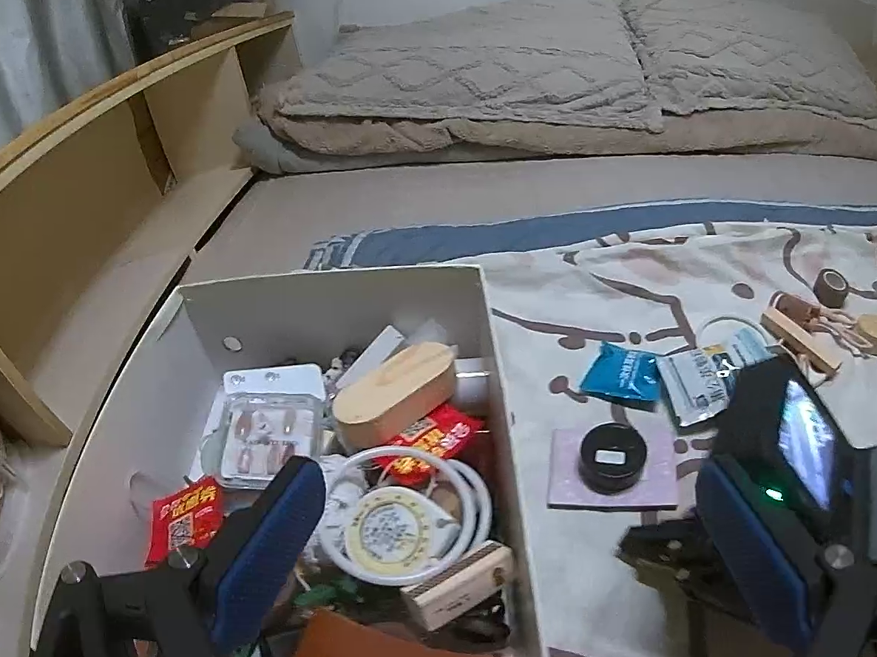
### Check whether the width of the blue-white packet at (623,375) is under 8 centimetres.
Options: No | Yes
Yes

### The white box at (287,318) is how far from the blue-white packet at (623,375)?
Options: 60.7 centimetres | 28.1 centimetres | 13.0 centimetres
28.1 centimetres

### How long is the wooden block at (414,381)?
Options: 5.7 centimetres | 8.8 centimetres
8.8 centimetres

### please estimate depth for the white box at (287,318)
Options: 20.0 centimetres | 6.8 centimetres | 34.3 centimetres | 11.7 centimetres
34.3 centimetres

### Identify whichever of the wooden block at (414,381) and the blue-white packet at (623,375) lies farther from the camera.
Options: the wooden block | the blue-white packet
the blue-white packet

